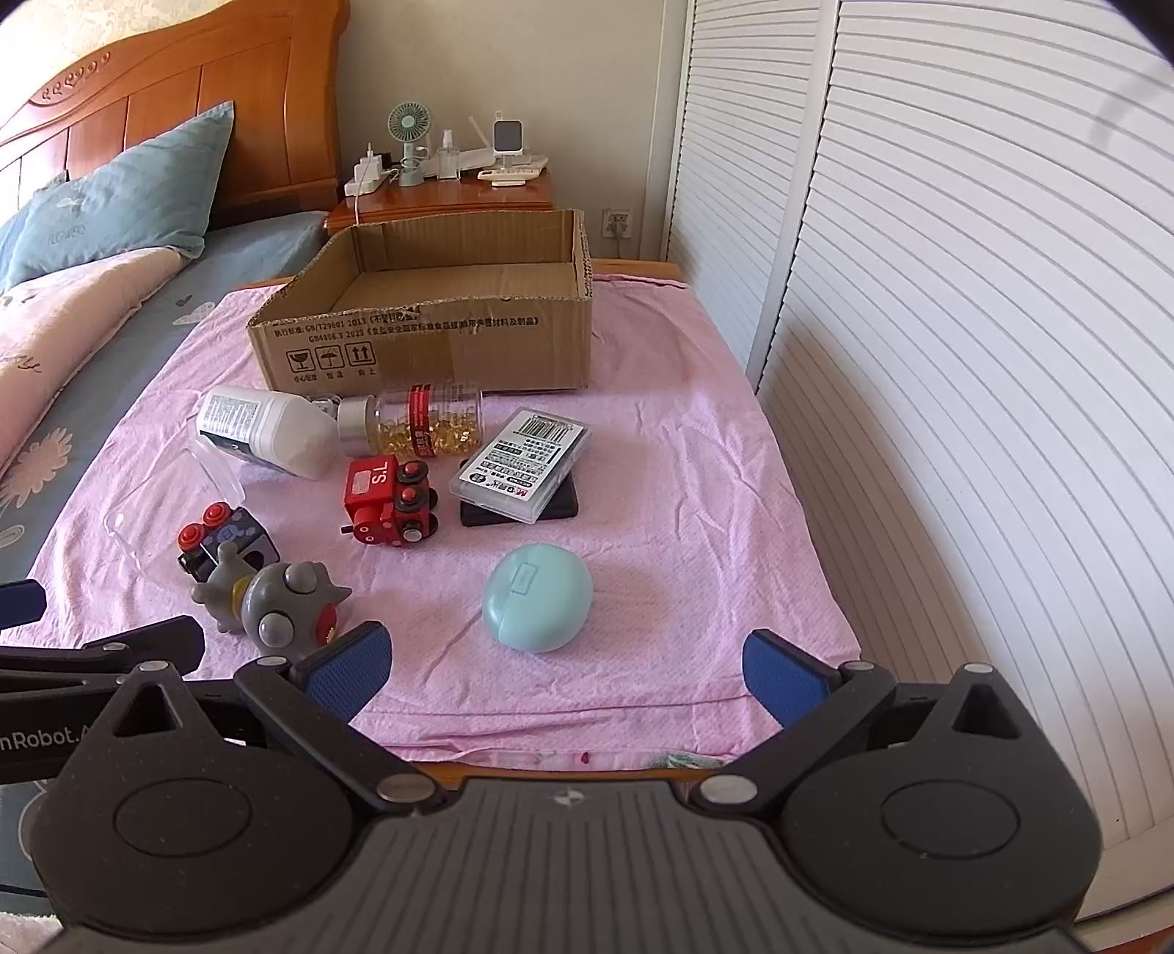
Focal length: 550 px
closer one? the teal oval case at (536,597) / the cardboard box at (483,299) The teal oval case, I think.
How much is the width of the teal oval case at (536,597)? It's about 51 mm across.
